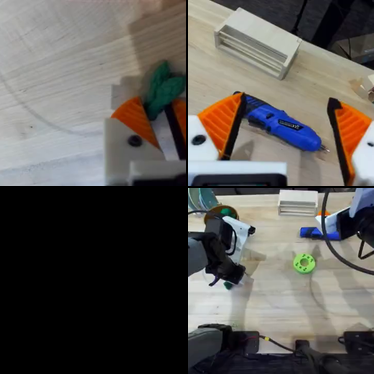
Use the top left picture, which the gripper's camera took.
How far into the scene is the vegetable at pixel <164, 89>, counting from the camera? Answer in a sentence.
The range from the camera to the vegetable at pixel <164, 89> is 0.186 meters.
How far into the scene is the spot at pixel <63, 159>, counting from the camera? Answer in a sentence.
The range from the camera to the spot at pixel <63, 159> is 0.277 meters.
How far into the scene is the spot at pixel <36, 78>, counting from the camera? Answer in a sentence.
The range from the camera to the spot at pixel <36, 78> is 0.219 meters.
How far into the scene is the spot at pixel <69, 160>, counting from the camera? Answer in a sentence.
The range from the camera to the spot at pixel <69, 160> is 0.275 meters.
